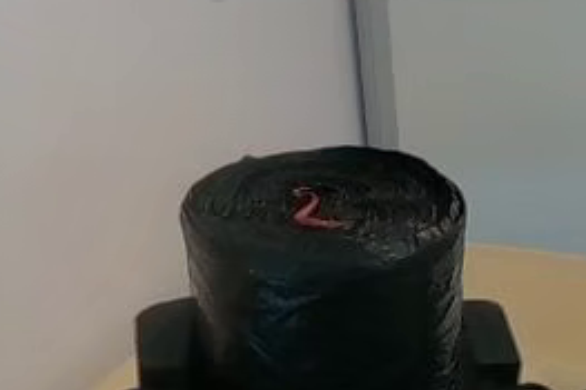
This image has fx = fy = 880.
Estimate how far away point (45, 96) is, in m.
0.457
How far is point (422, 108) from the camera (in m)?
0.758
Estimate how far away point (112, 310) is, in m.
0.534
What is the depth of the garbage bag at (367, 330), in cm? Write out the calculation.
Actual span ≈ 4.2 cm
Endpoints: (211, 346), (457, 322)
Span in pixels = √((457 − 211)² + (346 − 322)²) = 247 px
Depth = focal length × actual span ÷ span in pixels = 880 × 4.2 ÷ 247 = 15.0 cm
